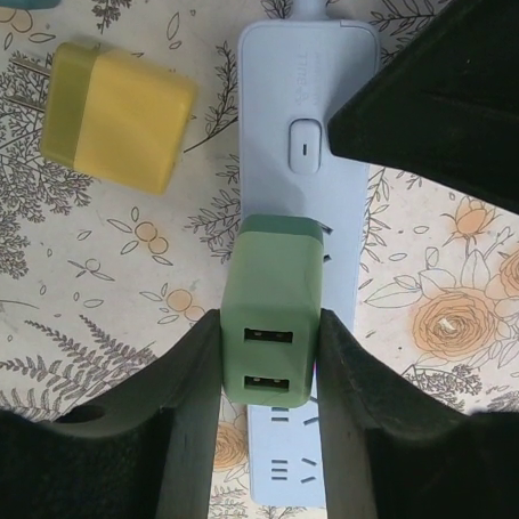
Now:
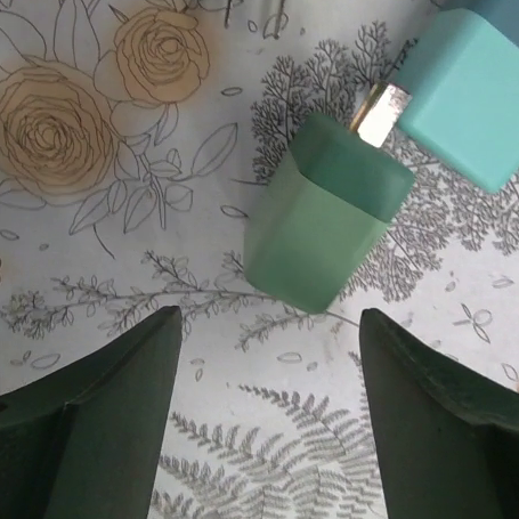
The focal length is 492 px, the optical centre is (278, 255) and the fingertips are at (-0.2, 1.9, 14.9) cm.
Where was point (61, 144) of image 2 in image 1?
out of view
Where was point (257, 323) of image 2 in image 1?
out of view
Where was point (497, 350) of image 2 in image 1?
[126, 284]
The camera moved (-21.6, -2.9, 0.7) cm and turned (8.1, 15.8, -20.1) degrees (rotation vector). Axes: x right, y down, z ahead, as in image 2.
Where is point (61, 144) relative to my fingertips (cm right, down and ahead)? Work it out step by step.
Same point in image 1: out of view, so can't triangulate
Depth by eye ≈ 14.7 cm
Right of the camera = (x - centre x) * depth / focal length = (61 - 278) * 14.7 / 492 = -6.5 cm
Down from the camera = (y - centre y) * depth / focal length = (144 - 255) * 14.7 / 492 = -3.3 cm
From the fingertips = (right, down, depth) - fingertips = (-6.5, -3.3, 14.7) - (-0.2, 1.9, 14.9) = (-6.3, -5.2, -0.2) cm
If I closed now, would that point be between the fingertips? no
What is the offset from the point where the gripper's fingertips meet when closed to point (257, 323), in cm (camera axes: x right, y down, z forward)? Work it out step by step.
Same point in image 1: out of view, so can't triangulate
Depth by eye ≈ 17.5 cm
Right of the camera = (x - centre x) * depth / focal length = (257 - 278) * 17.5 / 492 = -0.7 cm
Down from the camera = (y - centre y) * depth / focal length = (323 - 255) * 17.5 / 492 = 2.4 cm
From the fingertips = (right, down, depth) - fingertips = (-0.7, 2.4, 17.5) - (-0.2, 1.9, 14.9) = (-0.5, 0.5, 2.6) cm
If I closed now, would that point be between the fingertips? no
